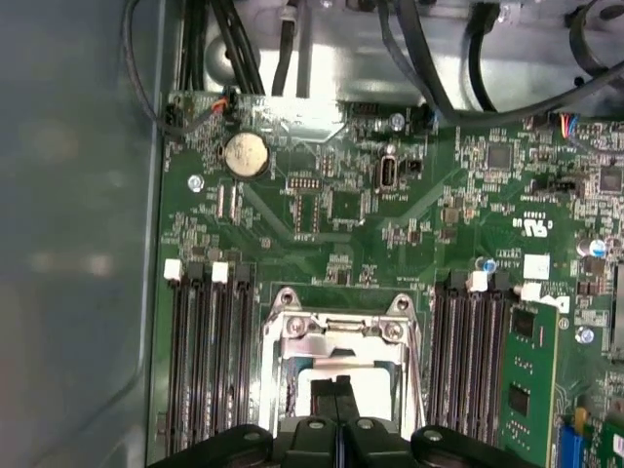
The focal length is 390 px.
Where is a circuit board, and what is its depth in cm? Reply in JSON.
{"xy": [354, 205], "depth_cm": 18.6}
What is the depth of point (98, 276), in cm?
13.6
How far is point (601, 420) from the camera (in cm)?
17.0
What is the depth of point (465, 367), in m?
0.185
